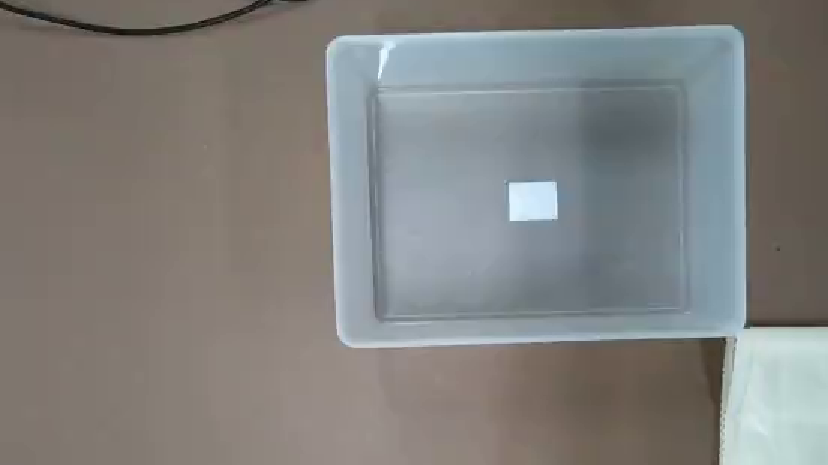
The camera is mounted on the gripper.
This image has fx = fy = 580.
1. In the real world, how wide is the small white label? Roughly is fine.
0.05 meters
